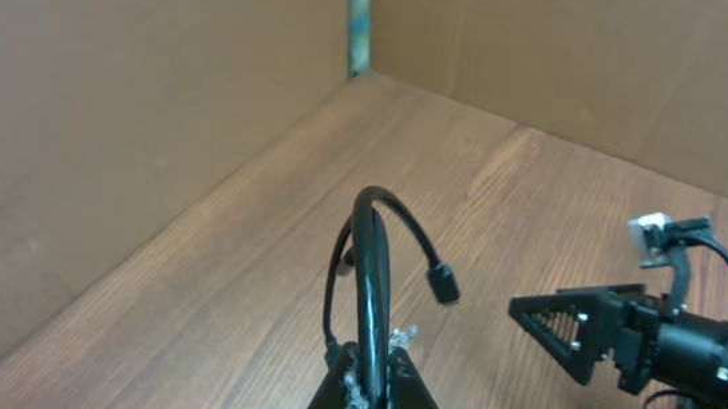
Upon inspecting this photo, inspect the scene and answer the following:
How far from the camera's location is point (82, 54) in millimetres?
503

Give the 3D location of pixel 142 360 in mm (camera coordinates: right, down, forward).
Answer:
(-280, 198, 557)

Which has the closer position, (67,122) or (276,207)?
(67,122)

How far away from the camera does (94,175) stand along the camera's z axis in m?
0.574

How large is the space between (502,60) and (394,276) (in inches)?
19.05

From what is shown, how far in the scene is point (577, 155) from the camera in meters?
0.825

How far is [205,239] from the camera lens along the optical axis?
0.688 m

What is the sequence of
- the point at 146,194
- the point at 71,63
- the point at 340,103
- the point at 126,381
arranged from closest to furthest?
the point at 71,63, the point at 126,381, the point at 146,194, the point at 340,103

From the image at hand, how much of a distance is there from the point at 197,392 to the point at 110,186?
0.297m

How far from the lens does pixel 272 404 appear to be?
1.700ft

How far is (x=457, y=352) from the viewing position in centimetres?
56.0

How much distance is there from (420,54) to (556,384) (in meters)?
0.687

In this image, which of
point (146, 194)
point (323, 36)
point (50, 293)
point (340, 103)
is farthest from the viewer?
point (340, 103)

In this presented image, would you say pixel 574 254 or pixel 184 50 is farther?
pixel 574 254

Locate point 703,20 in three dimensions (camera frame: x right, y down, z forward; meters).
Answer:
(0.500, -0.271, 0.617)

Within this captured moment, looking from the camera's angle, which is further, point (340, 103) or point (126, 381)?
point (340, 103)

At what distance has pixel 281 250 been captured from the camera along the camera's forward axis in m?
0.674

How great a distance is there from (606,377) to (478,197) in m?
0.337

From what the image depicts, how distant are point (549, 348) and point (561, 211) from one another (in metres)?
0.460

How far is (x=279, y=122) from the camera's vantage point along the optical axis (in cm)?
84.9

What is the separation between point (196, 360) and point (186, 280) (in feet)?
0.420

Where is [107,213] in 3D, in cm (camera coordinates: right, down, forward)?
(-35.2, 1.2, 61.1)

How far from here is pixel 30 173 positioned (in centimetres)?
50.8
